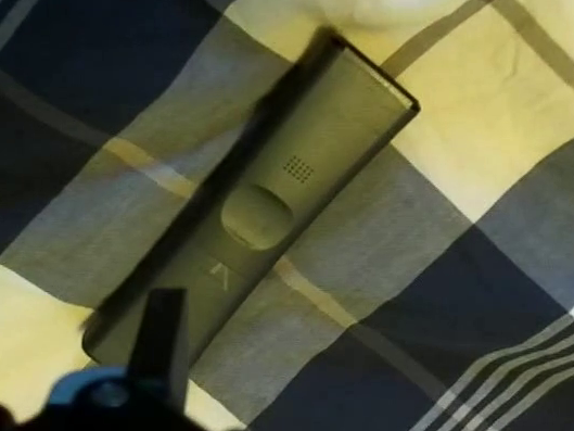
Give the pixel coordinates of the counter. I'd need a view that shows the counter, and this one doesn't.
Measure the straight-line distance from the remote control seen at [256, 213] to the spot at [245, 169]. Tell me briefly. Estimated: 0.8 inches.
